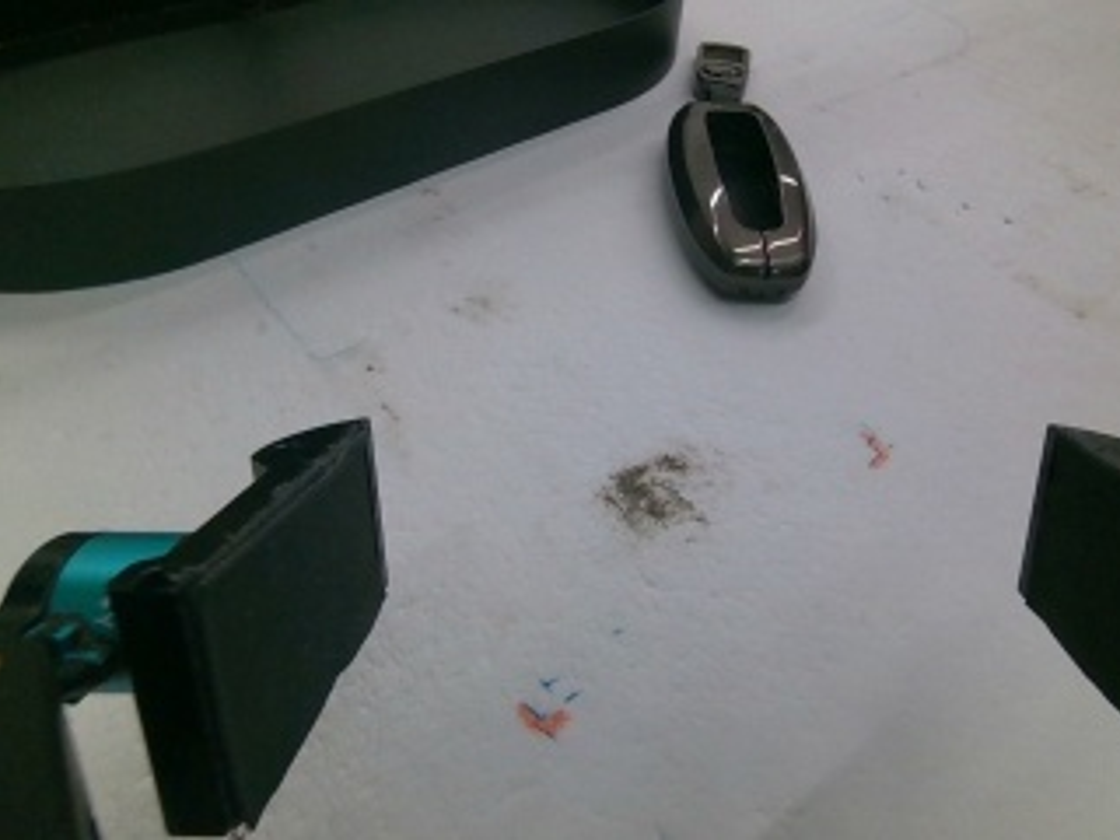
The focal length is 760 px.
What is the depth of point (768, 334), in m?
0.21
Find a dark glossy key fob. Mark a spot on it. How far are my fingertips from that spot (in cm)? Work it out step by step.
Where the fingertips would meet: at (691, 470), depth: about 11.4 cm
Dark glossy key fob: at (747, 229), depth: about 21.1 cm
Forward = object depth - fingertip depth = 21.1 - 11.4 = 9.7 cm
Right of the fingertips: about 2.4 cm
Down from the fingertips: about -6.1 cm
Total distance = sqrt(forward^2 + right^2 + down^2) = sqrt(9.7^2 + 2.4^2 + (-6.1)^2) = 11.7 cm
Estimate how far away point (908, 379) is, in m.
0.20
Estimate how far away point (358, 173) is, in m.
0.22
